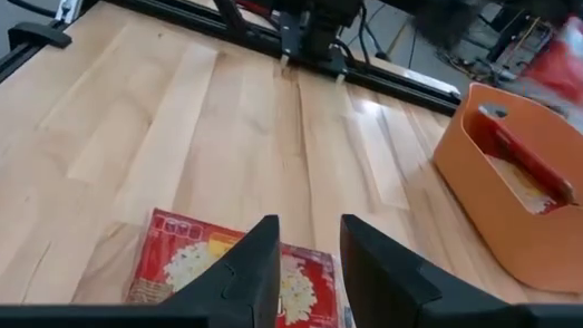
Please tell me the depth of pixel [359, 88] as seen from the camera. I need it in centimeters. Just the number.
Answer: 66.6
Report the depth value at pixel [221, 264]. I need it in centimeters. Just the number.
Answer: 7.2
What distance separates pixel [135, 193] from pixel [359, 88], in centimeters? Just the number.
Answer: 46.8
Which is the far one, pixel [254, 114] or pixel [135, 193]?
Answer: pixel [254, 114]
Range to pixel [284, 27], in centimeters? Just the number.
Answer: 68.0
